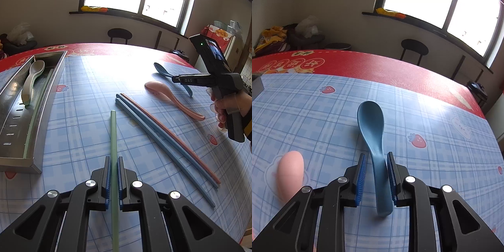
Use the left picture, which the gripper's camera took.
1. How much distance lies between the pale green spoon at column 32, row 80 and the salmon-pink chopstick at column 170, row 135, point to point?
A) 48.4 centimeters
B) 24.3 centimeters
B
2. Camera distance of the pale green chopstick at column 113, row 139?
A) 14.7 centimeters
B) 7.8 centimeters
A
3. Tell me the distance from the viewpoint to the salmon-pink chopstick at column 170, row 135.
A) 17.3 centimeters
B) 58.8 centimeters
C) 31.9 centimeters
A
